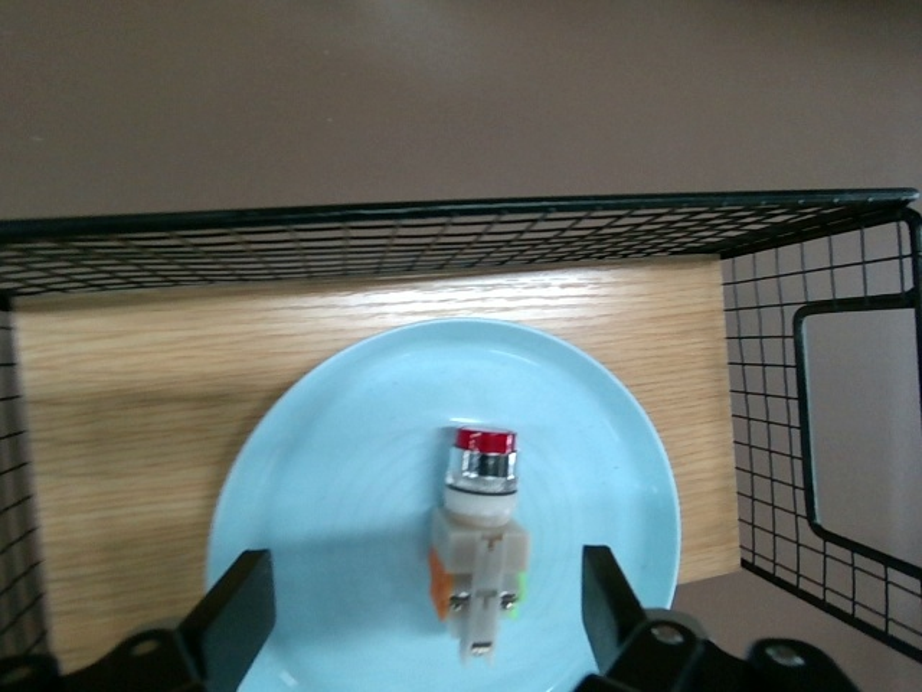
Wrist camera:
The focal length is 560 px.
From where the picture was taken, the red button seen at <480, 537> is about 20.4 cm away.
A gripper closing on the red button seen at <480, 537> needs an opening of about 3.7 cm.
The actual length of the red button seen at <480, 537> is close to 8.5 cm.
